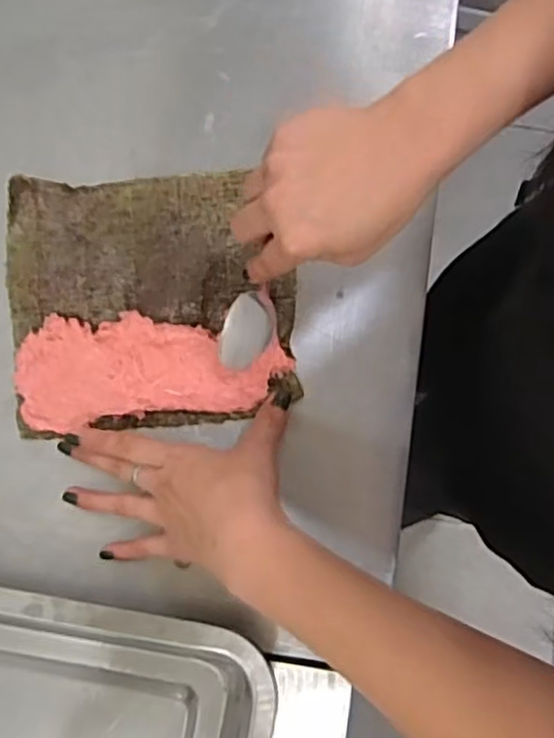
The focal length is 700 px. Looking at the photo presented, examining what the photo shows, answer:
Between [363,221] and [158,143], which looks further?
[158,143]

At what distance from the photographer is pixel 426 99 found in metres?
0.34

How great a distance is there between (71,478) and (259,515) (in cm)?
16.2

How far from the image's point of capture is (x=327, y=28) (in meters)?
0.54

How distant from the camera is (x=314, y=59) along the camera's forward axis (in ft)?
1.75

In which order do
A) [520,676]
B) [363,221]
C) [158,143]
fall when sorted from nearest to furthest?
[520,676] < [363,221] < [158,143]

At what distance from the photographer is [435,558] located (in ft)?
3.95

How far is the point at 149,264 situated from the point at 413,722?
13.17 inches

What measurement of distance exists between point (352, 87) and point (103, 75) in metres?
0.19

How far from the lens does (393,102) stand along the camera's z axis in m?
0.35

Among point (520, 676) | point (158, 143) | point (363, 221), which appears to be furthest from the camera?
point (158, 143)

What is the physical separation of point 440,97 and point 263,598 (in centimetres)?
26.4

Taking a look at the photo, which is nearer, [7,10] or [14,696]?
[14,696]

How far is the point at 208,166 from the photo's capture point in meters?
0.52

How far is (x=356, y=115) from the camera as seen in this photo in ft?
1.16

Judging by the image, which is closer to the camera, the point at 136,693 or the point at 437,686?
the point at 437,686

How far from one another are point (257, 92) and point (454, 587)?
0.92m

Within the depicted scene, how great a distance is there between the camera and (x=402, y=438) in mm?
477

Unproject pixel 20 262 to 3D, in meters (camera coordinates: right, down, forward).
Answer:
(-0.178, -0.074, 0.483)

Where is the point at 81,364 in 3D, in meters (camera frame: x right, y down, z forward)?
(-0.132, -0.003, 0.470)

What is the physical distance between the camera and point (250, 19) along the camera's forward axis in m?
0.54

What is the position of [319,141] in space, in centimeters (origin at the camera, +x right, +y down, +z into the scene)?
(2.1, -11.5, 35.3)

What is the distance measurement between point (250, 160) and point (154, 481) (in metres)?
0.25
